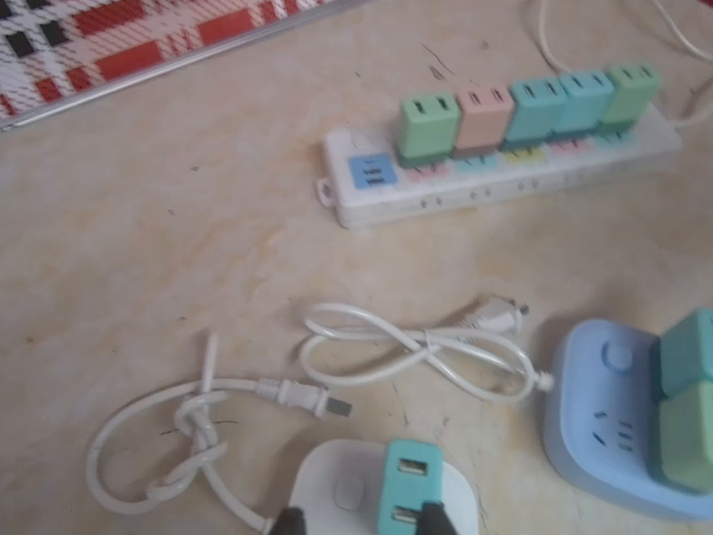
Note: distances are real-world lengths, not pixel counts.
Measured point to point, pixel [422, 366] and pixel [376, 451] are 0.070 meters apart.
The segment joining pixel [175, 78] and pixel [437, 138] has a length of 0.289 meters.
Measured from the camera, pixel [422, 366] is 0.290 meters away.
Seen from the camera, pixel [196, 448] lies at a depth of 0.247 meters.
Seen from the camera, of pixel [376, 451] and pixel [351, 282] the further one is pixel [351, 282].
